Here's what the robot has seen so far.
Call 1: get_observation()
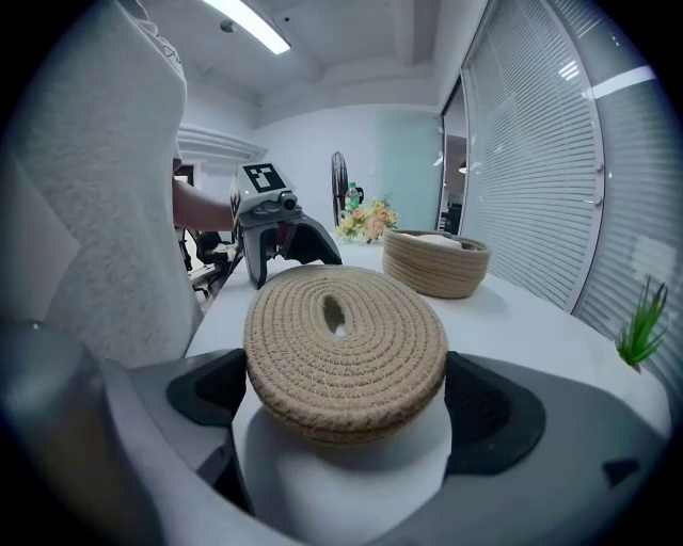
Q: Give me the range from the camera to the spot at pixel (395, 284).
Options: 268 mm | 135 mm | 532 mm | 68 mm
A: 135 mm
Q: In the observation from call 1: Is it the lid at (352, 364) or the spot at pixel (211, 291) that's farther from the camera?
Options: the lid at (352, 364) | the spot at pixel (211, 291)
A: the spot at pixel (211, 291)
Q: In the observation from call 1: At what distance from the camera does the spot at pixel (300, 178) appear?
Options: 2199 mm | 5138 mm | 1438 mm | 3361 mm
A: 2199 mm
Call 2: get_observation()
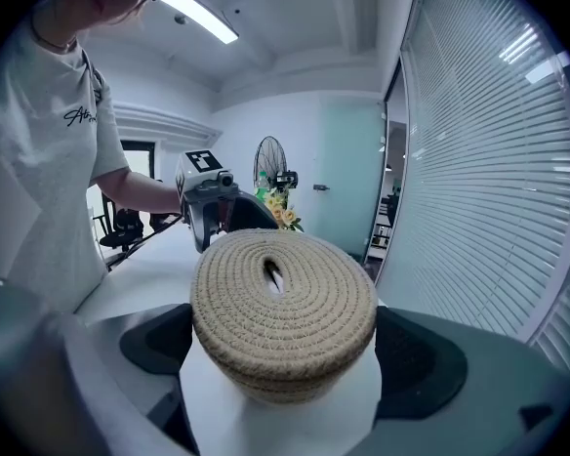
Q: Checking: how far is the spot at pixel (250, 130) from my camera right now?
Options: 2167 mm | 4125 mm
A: 2167 mm
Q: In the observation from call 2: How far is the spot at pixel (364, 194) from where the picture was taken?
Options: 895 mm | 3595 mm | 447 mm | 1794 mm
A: 1794 mm
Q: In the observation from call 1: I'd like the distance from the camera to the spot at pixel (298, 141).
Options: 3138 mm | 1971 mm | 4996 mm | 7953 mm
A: 1971 mm
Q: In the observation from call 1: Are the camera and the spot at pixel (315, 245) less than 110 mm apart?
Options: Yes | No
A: No
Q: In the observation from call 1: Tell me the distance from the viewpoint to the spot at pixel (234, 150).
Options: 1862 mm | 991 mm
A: 1862 mm
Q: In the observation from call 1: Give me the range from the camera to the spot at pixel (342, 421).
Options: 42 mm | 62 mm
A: 62 mm
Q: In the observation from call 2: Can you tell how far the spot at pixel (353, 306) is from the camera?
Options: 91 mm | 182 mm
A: 91 mm
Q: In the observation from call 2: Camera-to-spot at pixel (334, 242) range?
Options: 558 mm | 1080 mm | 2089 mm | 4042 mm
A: 2089 mm
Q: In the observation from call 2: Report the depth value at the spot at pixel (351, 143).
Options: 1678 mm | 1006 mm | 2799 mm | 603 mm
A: 1678 mm
